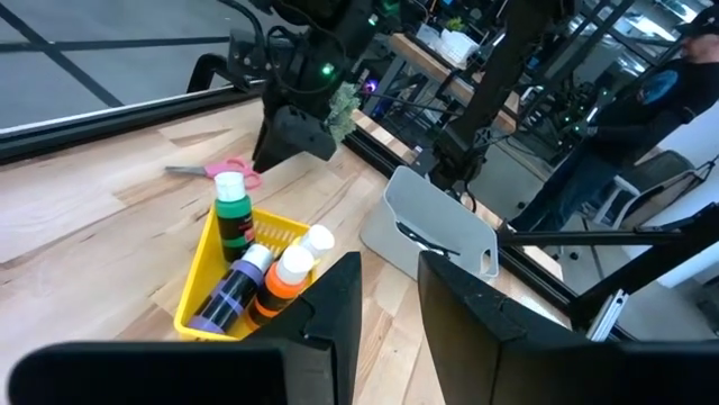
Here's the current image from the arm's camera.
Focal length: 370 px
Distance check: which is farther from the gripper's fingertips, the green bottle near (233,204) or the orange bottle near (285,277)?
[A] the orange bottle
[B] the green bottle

B

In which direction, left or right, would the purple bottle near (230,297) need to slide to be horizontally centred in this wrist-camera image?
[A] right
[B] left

A

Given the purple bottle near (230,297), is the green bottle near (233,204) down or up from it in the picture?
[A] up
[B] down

A

